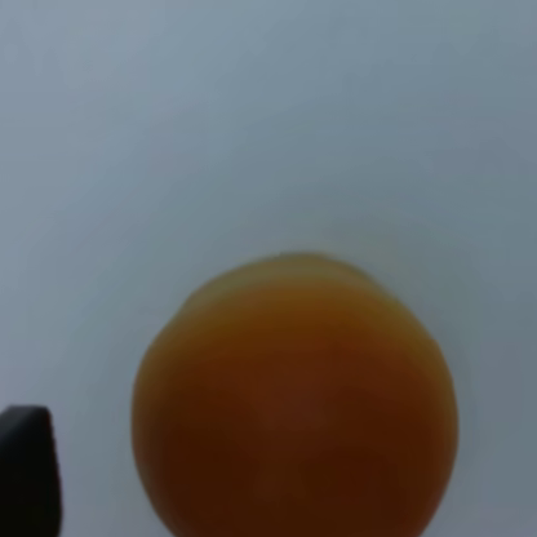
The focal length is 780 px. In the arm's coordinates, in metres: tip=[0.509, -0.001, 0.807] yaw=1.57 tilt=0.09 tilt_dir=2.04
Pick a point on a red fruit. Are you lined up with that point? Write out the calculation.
Red fruit: pixel (296, 398)
Spot straight below the gripper: (325, 391)
Error right in the image ≈ -0.005 m
Error up in the image ≈ -0.001 m
Image right, in the arm's axes = (cos(yaw), sin(yaw)) = (cos(1.57), sin(1.57)) = (0.001, 1.000)
Image up, in the arm's axes = (-sin(yaw), cos(yaw)) = (-1.000, 0.001)
Move = error right · image right + error up · image up = -0.005 · (0.001, 1.000) + (-0.001) · (-1.000, 0.001) = (0.001, -0.005) m
New position = tip + move = (0.509, -0.001) + (0.001, -0.005) = (0.510, -0.006) m
Distance to move = √(0.001² + (-0.005)²) = 0.005 m
Lined up (within 0.02 m)? 0.005 < 0.02, so yes
